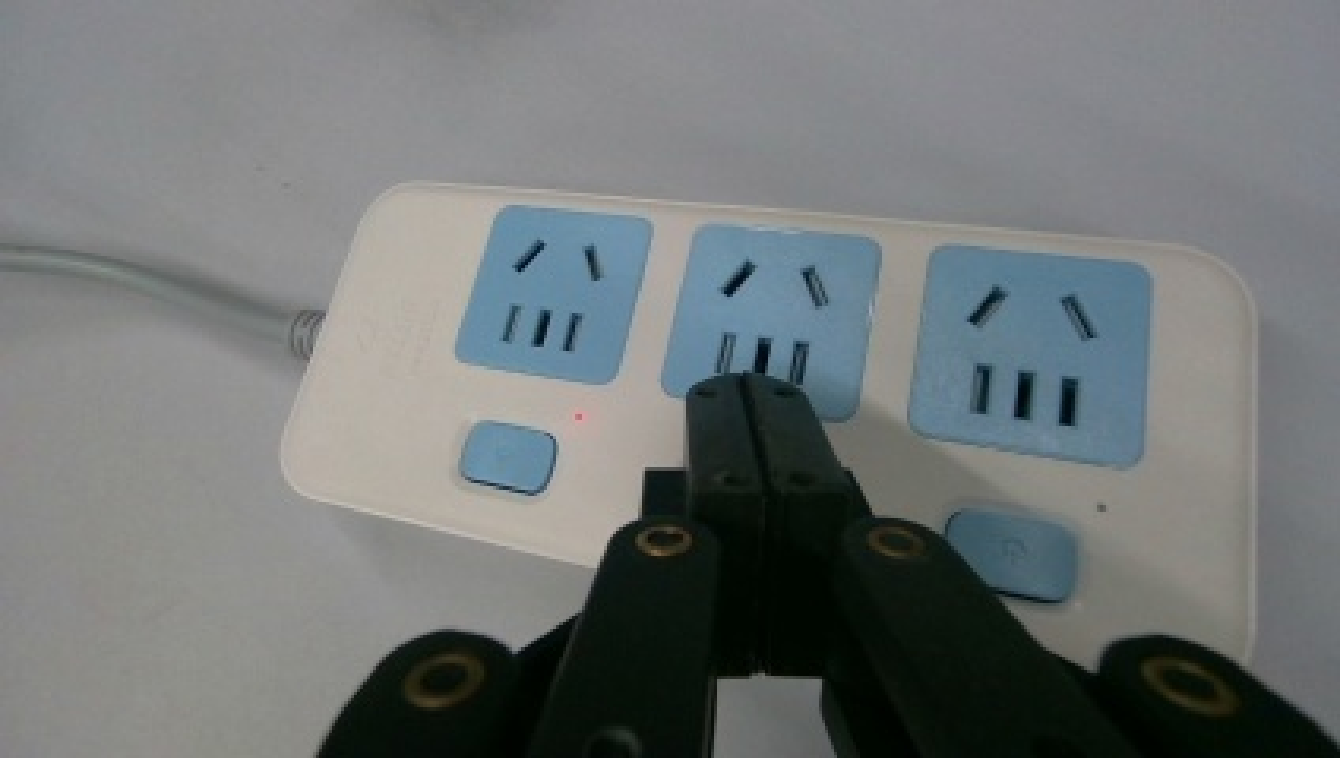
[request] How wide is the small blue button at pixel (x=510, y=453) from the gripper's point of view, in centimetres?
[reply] 1.1 centimetres
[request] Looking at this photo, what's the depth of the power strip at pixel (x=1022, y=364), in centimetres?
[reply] 10.8 centimetres
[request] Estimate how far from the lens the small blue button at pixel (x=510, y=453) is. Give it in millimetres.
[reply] 124 millimetres
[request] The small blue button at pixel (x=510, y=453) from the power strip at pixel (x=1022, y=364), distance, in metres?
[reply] 0.087 metres
